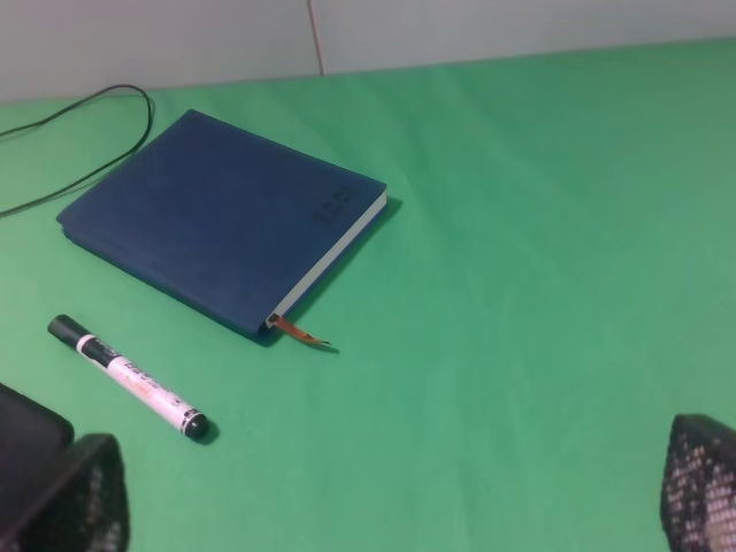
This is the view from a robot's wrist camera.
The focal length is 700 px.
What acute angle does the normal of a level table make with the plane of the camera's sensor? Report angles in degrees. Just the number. 47
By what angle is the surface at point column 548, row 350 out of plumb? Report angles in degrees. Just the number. 90
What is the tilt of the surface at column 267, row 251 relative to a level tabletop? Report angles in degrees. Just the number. 1
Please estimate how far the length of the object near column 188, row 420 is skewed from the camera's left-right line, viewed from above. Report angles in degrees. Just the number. 38
